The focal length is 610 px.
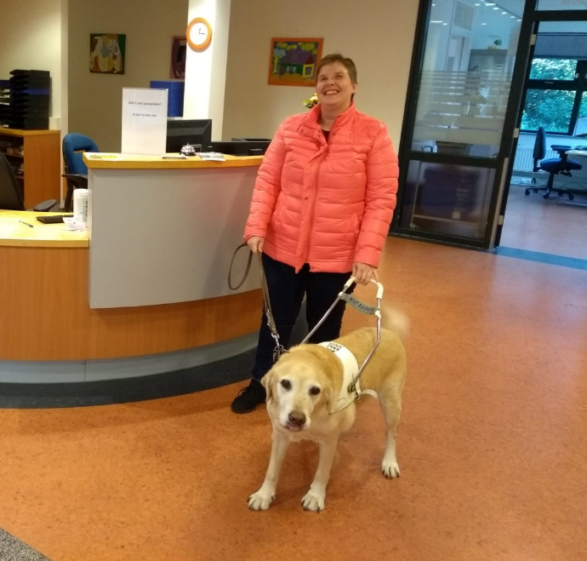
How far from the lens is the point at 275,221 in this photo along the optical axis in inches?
93.0

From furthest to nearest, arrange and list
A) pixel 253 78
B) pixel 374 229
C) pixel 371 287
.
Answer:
pixel 253 78
pixel 371 287
pixel 374 229

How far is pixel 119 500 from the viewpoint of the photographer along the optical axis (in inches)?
76.6

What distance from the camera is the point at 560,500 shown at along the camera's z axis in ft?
7.11

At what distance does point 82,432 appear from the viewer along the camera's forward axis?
2.30 m

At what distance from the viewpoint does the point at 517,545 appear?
6.33 ft

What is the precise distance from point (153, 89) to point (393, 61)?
4148mm

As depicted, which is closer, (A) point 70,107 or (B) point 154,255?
(B) point 154,255

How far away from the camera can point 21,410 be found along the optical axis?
240 cm

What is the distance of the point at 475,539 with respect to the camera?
194 cm

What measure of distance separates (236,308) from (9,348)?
1.04 metres

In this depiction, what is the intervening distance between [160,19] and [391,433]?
649 centimetres

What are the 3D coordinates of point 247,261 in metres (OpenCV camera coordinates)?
(-0.23, -0.09, 2.96)

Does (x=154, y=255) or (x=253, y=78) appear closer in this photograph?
(x=154, y=255)

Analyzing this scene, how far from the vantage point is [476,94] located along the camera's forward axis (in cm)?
593

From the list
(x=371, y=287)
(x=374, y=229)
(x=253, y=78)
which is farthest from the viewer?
(x=253, y=78)

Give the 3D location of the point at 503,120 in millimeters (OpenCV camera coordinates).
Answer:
(2014, -1536, 5852)

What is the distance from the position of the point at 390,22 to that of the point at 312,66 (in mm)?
904

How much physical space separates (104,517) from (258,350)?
97cm

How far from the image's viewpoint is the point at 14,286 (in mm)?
2453

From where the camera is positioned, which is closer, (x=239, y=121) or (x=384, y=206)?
(x=384, y=206)

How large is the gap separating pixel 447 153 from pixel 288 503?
15.9 ft

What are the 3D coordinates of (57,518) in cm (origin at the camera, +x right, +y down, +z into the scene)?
(-71, 72, 184)
